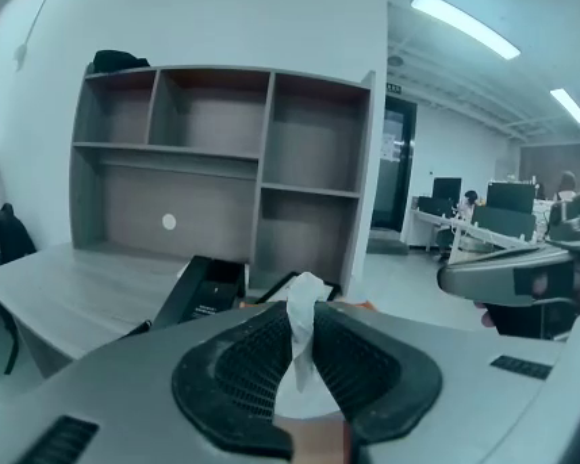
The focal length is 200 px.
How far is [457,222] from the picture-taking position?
2.124m

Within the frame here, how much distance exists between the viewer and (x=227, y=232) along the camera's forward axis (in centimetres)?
63.3

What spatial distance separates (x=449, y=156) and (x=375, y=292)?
2989 millimetres

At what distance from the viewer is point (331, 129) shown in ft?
1.821

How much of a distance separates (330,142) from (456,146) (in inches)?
158.14

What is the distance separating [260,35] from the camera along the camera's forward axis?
0.459 m

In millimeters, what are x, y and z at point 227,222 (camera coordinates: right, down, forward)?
(-194, -27, 626)

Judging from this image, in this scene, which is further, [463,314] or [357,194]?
[463,314]

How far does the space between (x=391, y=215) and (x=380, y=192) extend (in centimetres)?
48.3

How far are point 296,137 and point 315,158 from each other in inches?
3.41

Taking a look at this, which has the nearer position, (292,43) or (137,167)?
(292,43)

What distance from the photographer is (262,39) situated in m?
0.464

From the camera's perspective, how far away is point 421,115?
2797 millimetres

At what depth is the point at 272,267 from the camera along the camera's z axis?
657 mm

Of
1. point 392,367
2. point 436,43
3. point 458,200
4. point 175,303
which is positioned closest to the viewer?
point 392,367

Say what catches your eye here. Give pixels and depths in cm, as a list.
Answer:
- white crumpled tissue [302,326]: 10.6 cm

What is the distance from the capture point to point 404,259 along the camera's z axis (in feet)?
9.838

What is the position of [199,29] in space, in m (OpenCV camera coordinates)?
(-0.311, -0.646, 0.441)
